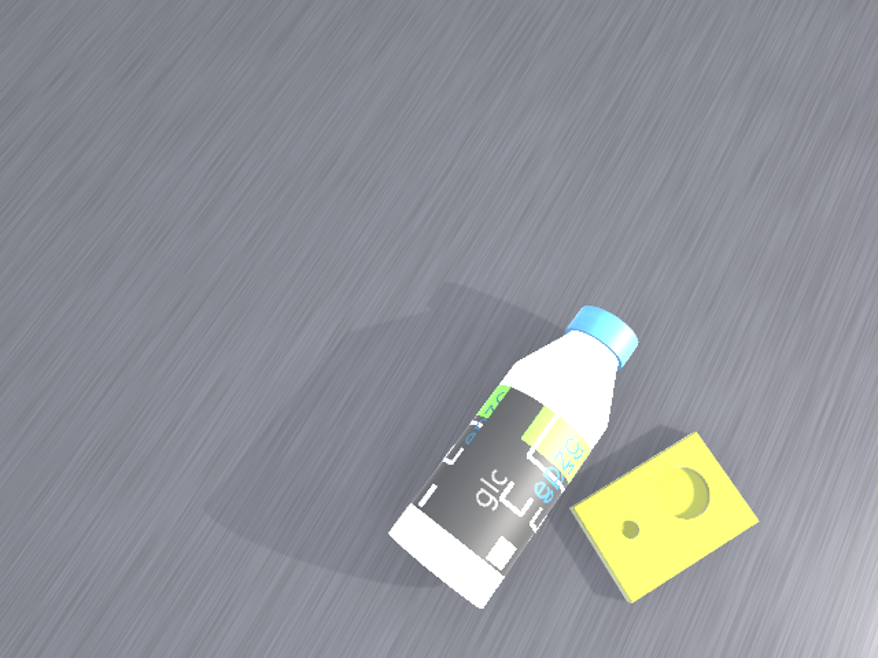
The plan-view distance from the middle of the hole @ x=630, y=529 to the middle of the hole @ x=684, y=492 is 2.9 cm.
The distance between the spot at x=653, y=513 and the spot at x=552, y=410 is 7.3 cm.
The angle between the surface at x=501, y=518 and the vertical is 67°.
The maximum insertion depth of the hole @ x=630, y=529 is 0.4 cm.
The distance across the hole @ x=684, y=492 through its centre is 2.3 cm.
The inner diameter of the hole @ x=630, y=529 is 0.8 cm.
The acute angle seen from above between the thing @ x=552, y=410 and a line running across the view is 53°.
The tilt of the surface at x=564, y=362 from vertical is 61°.
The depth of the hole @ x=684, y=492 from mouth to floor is 0.4 cm.
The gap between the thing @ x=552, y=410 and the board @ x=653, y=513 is 1.2 cm.
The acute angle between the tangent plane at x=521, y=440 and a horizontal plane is 4°.
